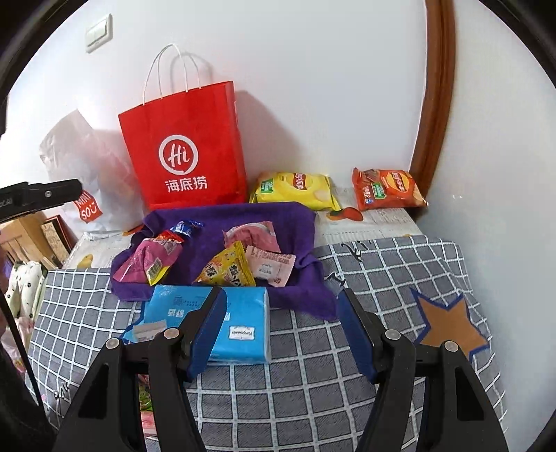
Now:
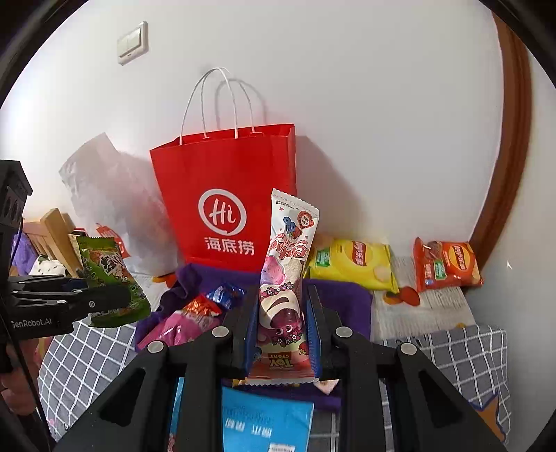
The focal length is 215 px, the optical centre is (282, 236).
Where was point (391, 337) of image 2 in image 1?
[336, 242]
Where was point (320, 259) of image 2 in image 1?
[265, 187]
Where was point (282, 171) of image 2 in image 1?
[223, 115]
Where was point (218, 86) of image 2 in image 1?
[173, 59]
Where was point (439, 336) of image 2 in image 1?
[384, 242]
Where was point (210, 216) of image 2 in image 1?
[169, 159]
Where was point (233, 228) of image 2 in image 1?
[188, 166]
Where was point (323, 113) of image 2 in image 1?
[257, 70]
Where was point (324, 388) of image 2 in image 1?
[278, 284]
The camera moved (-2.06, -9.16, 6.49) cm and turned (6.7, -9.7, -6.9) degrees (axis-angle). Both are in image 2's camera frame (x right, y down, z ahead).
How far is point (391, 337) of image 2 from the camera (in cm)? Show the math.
Match in image 1: (336, 242)
Lens distortion: too large to triangulate
Estimated depth: about 28.2 cm
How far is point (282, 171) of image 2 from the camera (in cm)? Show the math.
Match in image 1: (223, 115)
Lens distortion: too large to triangulate
Estimated depth: about 26.4 cm
